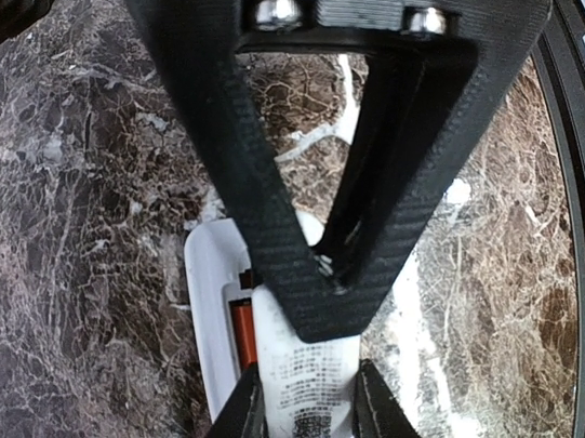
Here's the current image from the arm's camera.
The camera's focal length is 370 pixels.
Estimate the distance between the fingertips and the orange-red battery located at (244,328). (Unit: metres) 0.027 m
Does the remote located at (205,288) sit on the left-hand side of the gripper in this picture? yep
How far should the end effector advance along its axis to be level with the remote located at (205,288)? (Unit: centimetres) 2.6 cm
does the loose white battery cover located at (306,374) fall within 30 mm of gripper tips yep
